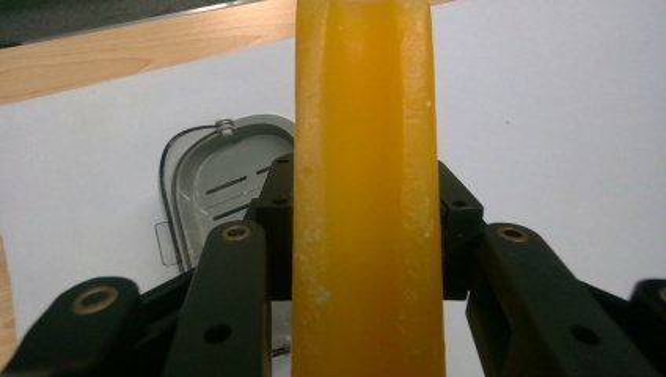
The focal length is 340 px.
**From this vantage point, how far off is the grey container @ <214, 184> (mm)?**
It's about 199 millimeters away.

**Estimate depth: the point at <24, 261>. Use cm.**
About 19.6 centimeters.

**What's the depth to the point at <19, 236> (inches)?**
It's roughly 7.9 inches from the lens.

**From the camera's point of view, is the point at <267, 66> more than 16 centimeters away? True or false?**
True.

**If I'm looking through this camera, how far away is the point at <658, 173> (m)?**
I'd say 0.284 meters.

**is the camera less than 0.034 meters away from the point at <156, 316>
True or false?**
False.

